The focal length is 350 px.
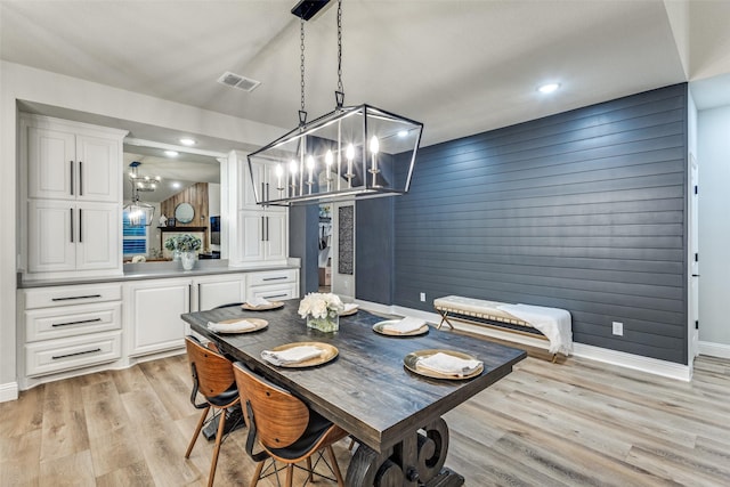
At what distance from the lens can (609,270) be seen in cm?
352

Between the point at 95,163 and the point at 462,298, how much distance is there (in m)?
4.40

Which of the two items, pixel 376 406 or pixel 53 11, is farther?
pixel 53 11

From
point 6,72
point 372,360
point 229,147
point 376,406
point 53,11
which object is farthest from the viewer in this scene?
point 229,147

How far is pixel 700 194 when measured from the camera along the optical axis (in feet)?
12.3

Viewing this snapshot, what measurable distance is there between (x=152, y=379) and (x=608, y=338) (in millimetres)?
4485

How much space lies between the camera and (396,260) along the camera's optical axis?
5742mm

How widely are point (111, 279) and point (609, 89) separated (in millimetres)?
5102

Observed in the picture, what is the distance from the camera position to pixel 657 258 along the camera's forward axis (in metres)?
3.24

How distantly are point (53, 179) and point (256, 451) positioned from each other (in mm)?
3092

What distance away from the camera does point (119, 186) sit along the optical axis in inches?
140

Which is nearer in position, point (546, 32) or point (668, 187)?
point (546, 32)

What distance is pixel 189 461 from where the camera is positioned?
2057 mm

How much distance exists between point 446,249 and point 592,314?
1.94 metres

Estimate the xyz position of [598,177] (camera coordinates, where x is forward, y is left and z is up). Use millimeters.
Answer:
(3588, -2411, 684)

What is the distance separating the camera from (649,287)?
3.28m

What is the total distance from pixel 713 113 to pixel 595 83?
1701 mm

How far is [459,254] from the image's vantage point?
4.85 m

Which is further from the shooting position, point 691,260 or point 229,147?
point 229,147

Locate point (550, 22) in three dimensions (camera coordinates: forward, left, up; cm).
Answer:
(228, -122, 145)

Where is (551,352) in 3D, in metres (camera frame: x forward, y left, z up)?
(3.55, -1.91, -1.12)

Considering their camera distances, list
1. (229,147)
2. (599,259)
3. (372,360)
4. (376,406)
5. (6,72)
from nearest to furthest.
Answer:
(376,406), (372,360), (6,72), (599,259), (229,147)

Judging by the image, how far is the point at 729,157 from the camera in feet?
11.8
